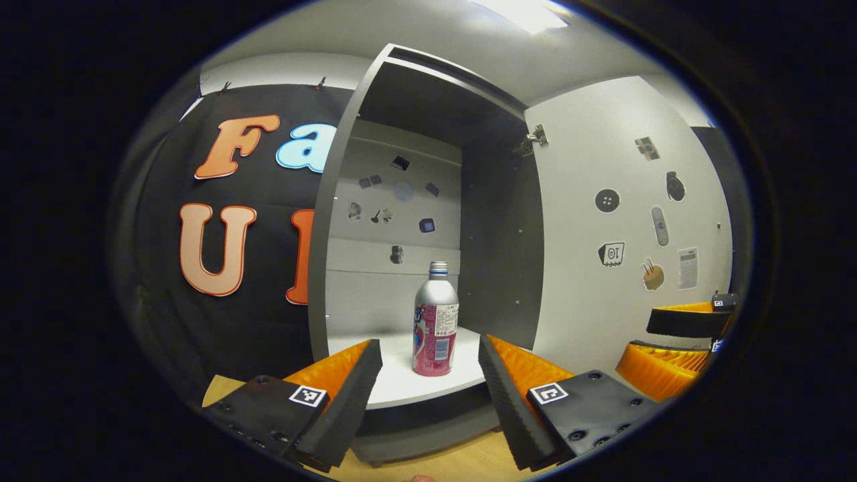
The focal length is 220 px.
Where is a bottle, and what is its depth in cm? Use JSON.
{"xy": [436, 320], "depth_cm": 28.1}
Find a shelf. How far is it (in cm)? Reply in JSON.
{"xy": [402, 382], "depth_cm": 24.9}
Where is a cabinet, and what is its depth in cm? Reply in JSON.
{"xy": [348, 221], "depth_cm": 46.5}
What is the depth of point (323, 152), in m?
0.612
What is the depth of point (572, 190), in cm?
30.8
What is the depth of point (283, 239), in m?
0.517
